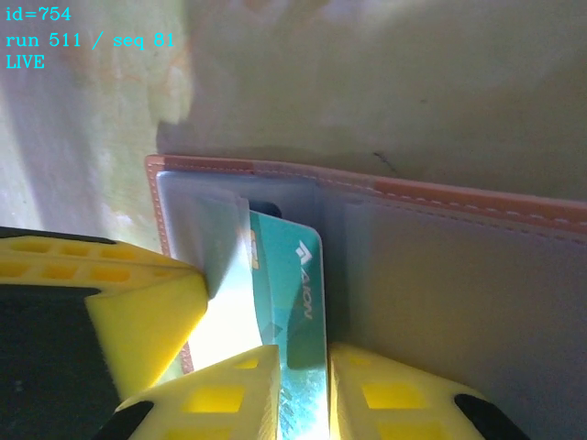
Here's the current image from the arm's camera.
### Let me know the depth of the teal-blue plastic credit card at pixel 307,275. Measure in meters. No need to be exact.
0.08

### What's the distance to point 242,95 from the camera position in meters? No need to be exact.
0.10

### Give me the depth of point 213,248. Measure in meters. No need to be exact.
0.11

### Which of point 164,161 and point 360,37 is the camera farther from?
point 164,161

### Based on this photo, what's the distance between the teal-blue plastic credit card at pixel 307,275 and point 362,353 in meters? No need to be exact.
0.02

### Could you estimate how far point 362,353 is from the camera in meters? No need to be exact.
0.08

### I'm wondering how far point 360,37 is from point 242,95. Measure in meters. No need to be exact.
0.04

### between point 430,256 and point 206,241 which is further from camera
point 206,241

